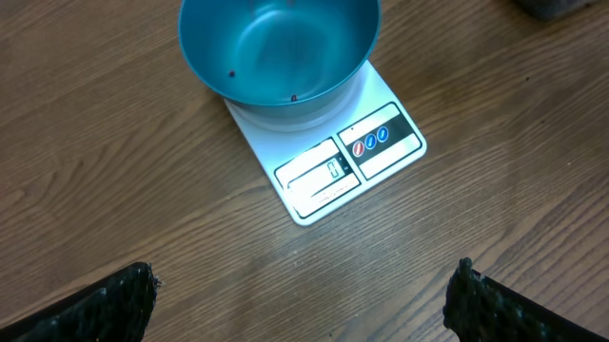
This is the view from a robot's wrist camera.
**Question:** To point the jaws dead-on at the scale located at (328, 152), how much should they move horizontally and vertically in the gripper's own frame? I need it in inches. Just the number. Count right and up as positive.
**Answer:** [0.9, -1.8]

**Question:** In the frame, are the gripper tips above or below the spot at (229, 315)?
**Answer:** above

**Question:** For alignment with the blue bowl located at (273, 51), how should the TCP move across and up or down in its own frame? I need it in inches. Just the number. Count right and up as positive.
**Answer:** [-1.3, 1.7]

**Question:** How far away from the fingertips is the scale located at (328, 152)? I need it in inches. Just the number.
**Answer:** 8.6

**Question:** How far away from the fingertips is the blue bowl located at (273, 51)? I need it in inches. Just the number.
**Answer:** 10.7

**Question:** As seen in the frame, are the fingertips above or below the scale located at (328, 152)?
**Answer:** below

